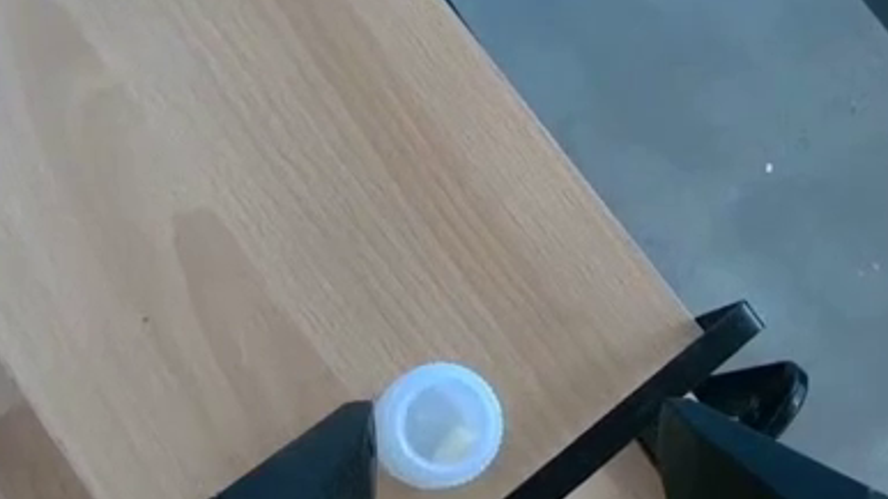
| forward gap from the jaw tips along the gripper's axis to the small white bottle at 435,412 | 7.2 cm |
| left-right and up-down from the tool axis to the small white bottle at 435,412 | 1.7 cm left, 3.7 cm down |
